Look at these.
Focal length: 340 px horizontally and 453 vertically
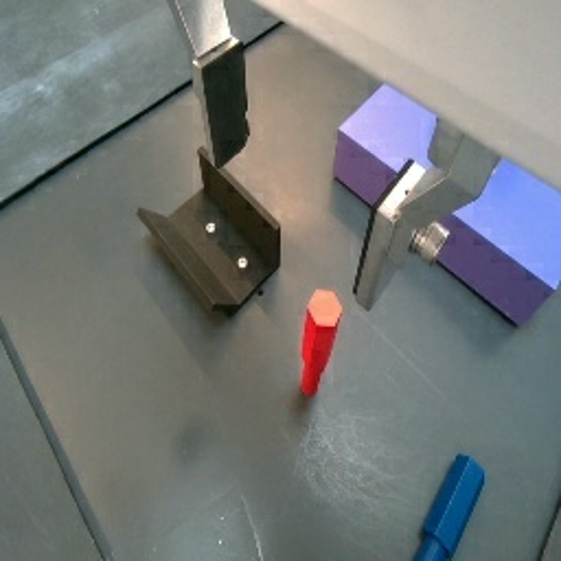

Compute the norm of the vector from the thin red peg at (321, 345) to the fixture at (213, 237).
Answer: Roughly 17.8 cm.
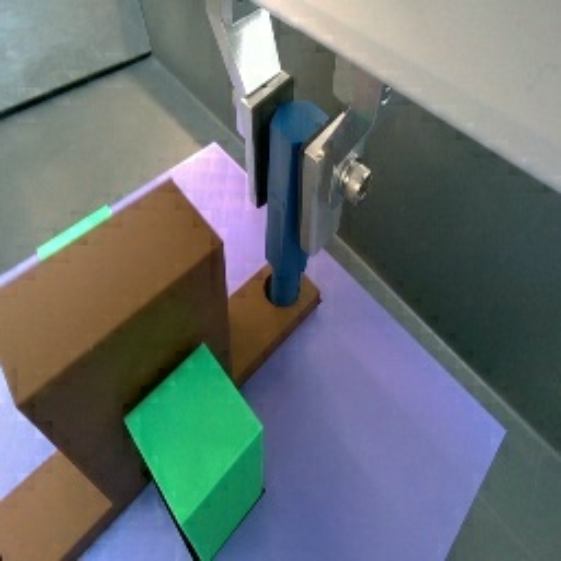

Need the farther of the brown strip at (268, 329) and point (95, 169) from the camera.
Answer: Point (95, 169), it's more distant.
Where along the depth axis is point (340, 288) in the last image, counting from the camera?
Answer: It's roughly 19.9 cm from the lens.
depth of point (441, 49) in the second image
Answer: About 6.2 cm.
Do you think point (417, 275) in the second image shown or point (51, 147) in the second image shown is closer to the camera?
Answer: The closer one is point (417, 275) in the second image shown.
